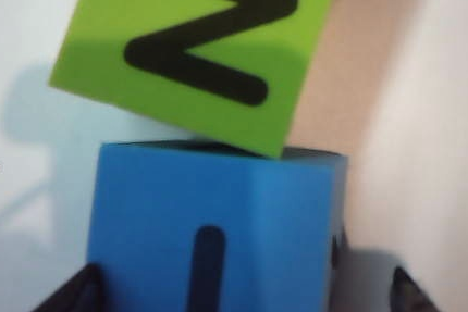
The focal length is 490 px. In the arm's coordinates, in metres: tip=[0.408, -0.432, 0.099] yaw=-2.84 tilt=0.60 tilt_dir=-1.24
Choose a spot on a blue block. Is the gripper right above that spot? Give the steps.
Blue block: at (213, 245)
Going straight down, the gripper lands at: (245, 281)
Error right in the image ≈ -0.006 m
Error up in the image ≈ 0.007 m
Image right, in the arm's axes = (cos(yaw), sin(yaw)) = (cos(-2.84), sin(-2.84)) = (-0.955, -0.297)
Image up, in the arm's axes = (-sin(yaw), cos(yaw)) = (0.297, -0.955)
Move = error right × image right + error up × image up = -0.006 × (-0.955, -0.297) + 0.007 × (0.297, -0.955) = (0.008, -0.005) m
Target = tip + move = (0.408, -0.432) + (0.008, -0.005) = (0.416, -0.437) m
Length of the move = √(0.008² + (-0.005)²) = 0.009 m
Lined up (within 0.02 m)? 0.009 < 0.02, so yes
